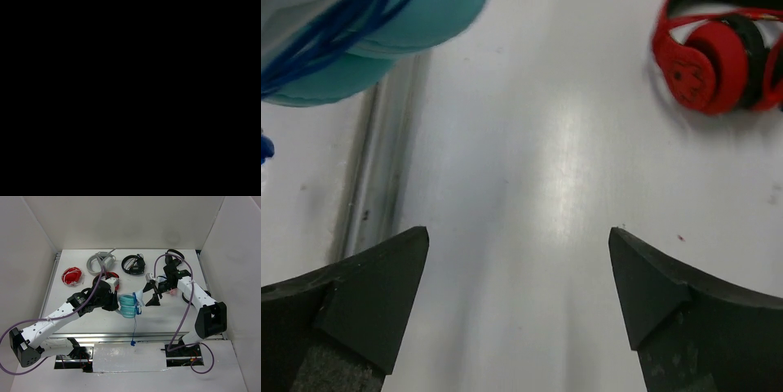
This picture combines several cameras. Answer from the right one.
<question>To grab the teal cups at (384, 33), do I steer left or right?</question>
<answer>Left</answer>
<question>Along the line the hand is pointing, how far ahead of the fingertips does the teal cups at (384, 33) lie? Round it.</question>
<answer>6 cm</answer>
